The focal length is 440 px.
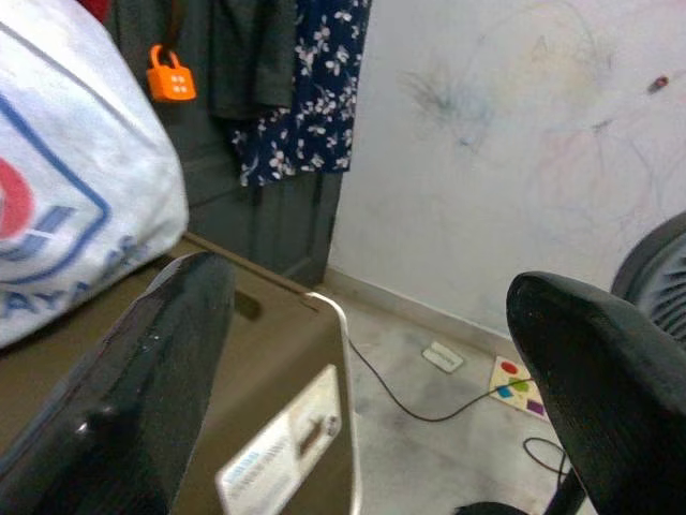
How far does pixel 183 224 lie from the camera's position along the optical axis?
32.8 centimetres

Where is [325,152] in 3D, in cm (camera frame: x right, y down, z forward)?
(-4.8, -25.6, 105.4)

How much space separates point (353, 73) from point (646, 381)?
1038 millimetres

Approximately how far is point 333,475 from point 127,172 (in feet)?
0.806

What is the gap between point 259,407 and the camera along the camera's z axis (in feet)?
0.749

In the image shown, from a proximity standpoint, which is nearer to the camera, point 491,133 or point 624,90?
point 624,90

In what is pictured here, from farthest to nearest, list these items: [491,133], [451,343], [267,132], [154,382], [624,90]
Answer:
[451,343] > [491,133] > [624,90] > [267,132] > [154,382]

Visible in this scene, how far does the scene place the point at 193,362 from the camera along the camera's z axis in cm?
7.5

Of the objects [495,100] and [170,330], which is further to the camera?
[495,100]

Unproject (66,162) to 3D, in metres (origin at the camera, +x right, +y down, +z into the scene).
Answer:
(-0.146, -0.051, 0.227)

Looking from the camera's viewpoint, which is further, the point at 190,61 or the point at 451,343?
the point at 451,343

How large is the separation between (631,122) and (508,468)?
86.3cm

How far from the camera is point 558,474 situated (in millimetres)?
1013

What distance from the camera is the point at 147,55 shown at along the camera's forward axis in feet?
2.039

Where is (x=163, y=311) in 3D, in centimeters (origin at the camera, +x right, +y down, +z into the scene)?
(-2.9, 0.8, 6.9)

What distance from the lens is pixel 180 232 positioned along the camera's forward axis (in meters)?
0.326

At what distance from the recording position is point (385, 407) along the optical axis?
1.120 metres

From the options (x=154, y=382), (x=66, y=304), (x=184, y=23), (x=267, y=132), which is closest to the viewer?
(x=154, y=382)

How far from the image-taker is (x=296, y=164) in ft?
3.300

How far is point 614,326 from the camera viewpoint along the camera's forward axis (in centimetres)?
6.8

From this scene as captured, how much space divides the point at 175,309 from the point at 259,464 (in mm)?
189

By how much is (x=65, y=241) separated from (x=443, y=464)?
98.4 cm

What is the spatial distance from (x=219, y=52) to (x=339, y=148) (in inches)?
16.03
